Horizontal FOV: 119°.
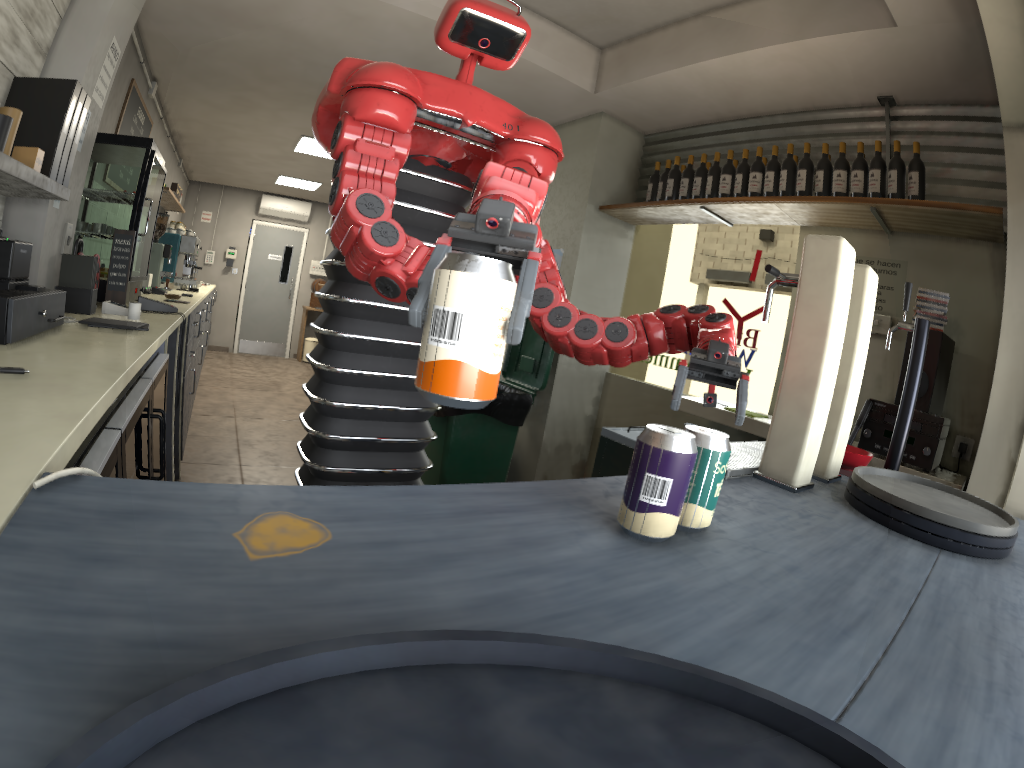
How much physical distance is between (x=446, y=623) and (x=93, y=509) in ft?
0.985

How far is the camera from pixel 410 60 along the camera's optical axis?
224.5cm

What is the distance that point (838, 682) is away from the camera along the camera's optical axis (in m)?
0.250

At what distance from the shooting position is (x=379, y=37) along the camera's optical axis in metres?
1.998

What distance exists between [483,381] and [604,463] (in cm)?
183.3

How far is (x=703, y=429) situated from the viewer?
0.533 meters

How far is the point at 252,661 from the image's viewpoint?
171mm

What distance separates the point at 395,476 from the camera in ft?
3.738

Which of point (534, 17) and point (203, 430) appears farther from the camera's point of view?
point (203, 430)

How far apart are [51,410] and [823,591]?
0.920 m

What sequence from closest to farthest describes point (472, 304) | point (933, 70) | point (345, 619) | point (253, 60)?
point (345, 619)
point (472, 304)
point (933, 70)
point (253, 60)

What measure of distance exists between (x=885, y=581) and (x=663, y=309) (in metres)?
0.620

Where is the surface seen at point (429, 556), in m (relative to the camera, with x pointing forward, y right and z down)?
(0.377, -0.067, 0.139)

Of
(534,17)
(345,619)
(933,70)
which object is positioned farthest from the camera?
(534,17)

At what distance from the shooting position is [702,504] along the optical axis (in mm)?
510

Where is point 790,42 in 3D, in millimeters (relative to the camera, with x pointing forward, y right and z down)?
(1387, 1094, -1342)

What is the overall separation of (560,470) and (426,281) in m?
2.656

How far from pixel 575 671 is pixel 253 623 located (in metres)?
0.188

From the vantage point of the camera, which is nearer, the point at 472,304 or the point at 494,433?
the point at 472,304

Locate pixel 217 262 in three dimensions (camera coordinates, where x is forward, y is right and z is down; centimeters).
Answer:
(631.9, -441.7, -182.2)

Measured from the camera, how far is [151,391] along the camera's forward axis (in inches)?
42.04

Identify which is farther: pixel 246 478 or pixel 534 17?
pixel 246 478

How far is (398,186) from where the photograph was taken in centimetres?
100.4
